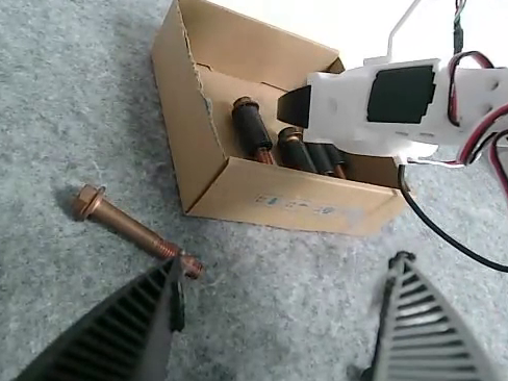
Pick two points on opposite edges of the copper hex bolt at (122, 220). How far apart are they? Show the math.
Actual size ≈ 6.8 cm
Endpoints: (77, 196), (193, 257)
Size in pixels = √((193 − 77)² + (257 − 196)²) = 131 px
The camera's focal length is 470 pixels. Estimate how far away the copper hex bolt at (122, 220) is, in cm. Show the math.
Distance = focal length × actual size ÷ size in pixels = 470 × 6.8 ÷ 131 = 24.4 cm
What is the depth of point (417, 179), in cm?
44.1
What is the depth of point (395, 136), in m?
0.237
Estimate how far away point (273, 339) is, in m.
0.250
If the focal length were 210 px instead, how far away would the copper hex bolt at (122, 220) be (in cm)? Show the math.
Distance = focal length × actual size ÷ size in pixels = 210 × 6.8 ÷ 131 = 10.9 cm
